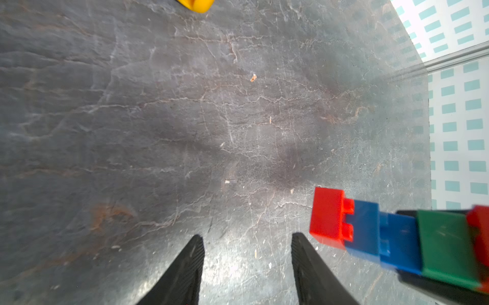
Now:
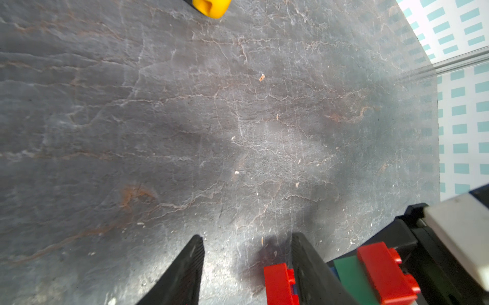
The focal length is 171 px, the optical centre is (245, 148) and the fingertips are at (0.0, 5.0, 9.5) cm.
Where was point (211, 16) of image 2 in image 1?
[195, 10]
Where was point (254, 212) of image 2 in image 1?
[246, 223]
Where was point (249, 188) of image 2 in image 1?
[241, 198]
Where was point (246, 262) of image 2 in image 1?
[238, 278]
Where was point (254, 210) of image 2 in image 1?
[247, 222]
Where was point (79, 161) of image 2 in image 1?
[37, 180]
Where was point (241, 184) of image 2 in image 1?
[232, 195]
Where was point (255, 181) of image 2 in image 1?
[247, 190]
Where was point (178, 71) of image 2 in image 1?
[159, 72]
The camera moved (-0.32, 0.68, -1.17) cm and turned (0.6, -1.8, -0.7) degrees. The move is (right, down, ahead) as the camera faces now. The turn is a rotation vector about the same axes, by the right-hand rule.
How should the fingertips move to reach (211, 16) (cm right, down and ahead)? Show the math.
Same point in image 1: (195, 10)
Lens distortion: small
Without the rotation = (195, 10) rotated by (-0.6, 1.8, 0.7) degrees = (203, 14)
Shift in x = 203 - 211 = -8 px, too small to triangulate
Depth by eye ~ 12.8 cm
Right of the camera ~ -2.6 cm
Down from the camera ~ -9.3 cm
From the fingertips = (right, down, depth) - fingertips = (-2.6, -9.3, 12.8) - (0.0, 5.0, 9.5) = (-2.6, -14.3, 3.3) cm
Is that point where the fingertips would close? no
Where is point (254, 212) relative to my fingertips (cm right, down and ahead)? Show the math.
Same point in image 1: (246, 223)
Lens distortion: small
Without the rotation = (246, 223) rotated by (-0.6, 1.8, 0.7) degrees = (250, 225)
Shift in y = 225 - 212 = 13 px
Pixels from centre = 225 - 148 = 77 px
Depth = (focal length * move down - pixels from centre * move ahead) / shift = (171 * 0.68 - 77 * (-1.17)) / 13 = (116.28 - (-90.09)) / 13 = 206.37 / 13 = 15.9 cm
Right of the camera ~ 0.8 cm
Down from the camera ~ 5.5 cm
From the fingertips = (right, down, depth) - fingertips = (0.8, 5.5, 15.9) - (0.0, 5.0, 9.5) = (0.8, 0.5, 6.4) cm
Is that point where the fingertips would close? no
